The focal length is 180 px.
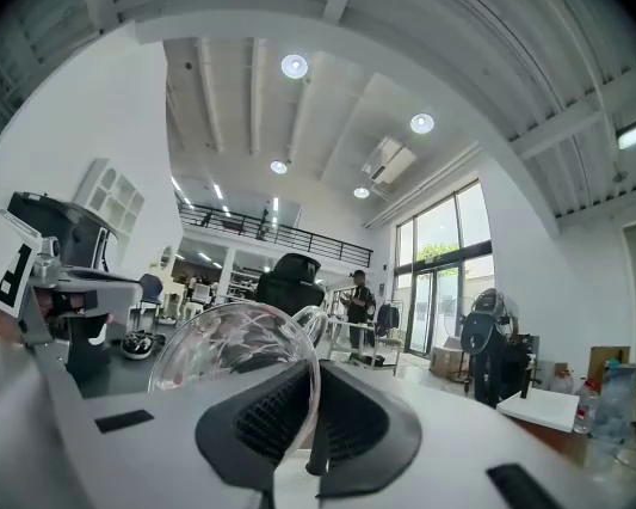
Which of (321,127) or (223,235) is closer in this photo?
(321,127)

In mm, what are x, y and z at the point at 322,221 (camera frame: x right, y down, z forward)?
(186, -1287, 7003)

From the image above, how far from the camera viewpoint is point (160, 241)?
287.4 cm

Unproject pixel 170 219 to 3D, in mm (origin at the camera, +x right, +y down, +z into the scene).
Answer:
(-3039, -786, 3087)

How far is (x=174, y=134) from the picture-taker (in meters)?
4.901

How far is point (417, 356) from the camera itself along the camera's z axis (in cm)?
407.2

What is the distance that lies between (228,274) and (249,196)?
3218mm

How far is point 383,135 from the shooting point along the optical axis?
4.657m

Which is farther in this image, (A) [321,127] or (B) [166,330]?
(A) [321,127]

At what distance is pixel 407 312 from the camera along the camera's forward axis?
4.967 meters

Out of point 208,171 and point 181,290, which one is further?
point 208,171

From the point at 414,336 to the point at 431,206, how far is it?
13.000 feet

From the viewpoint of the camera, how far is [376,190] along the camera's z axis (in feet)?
19.915

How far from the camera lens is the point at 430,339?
12.863 feet

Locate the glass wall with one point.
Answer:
(232, 348)

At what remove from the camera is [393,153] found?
4459 mm

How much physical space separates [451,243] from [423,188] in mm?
1845

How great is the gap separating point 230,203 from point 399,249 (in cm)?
677.2
